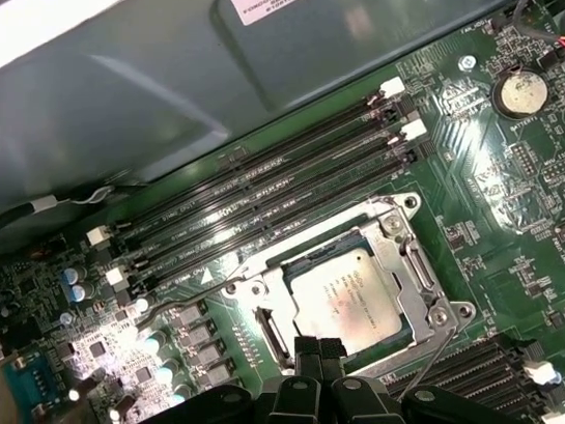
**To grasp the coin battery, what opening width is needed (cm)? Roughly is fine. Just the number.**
2

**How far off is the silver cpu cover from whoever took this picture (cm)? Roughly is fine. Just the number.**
19

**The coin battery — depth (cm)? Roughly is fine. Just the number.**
18

